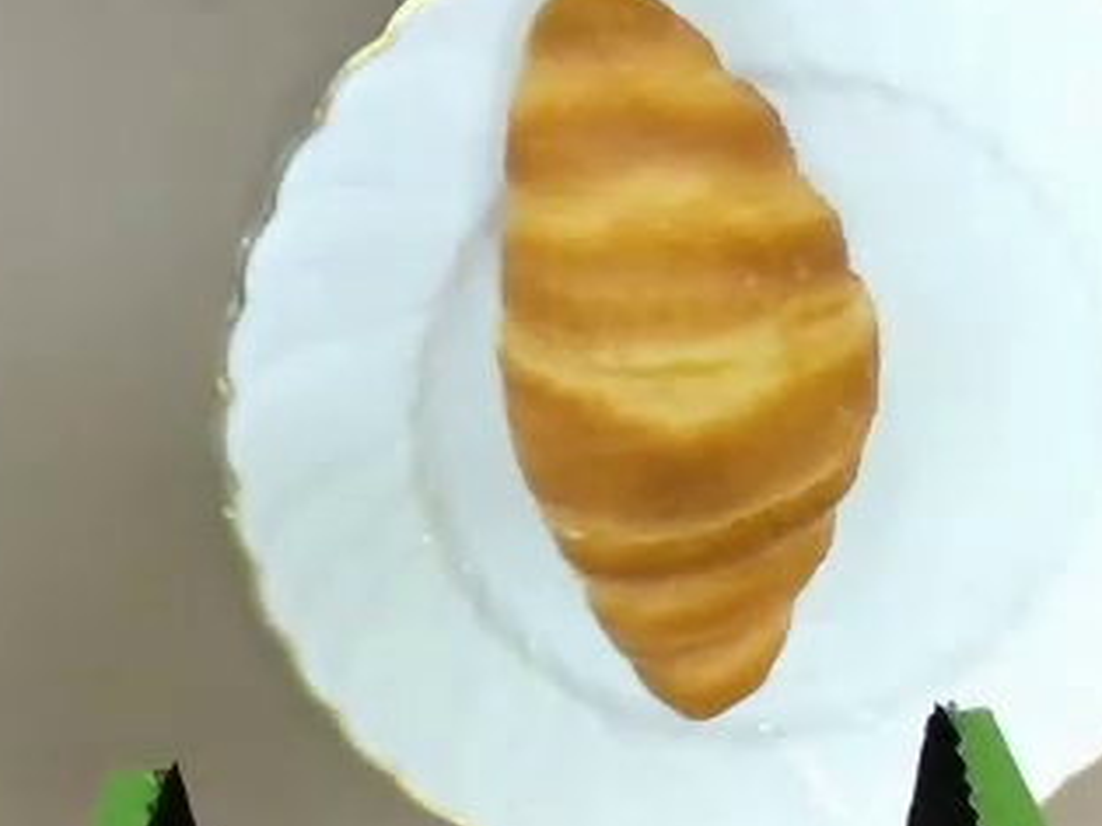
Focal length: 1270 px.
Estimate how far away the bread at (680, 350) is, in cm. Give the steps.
Actual span ≈ 6.7 cm
Opposite edges: (502, 350), (876, 350)
Span in pixels = 876 − 502 = 374 px
Distance from the camera = focal length × actual span ÷ span in pixels = 1270 × 6.7 ÷ 374 = 22.8 cm
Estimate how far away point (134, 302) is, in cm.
26.1
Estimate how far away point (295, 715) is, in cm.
29.2
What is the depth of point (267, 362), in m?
0.249
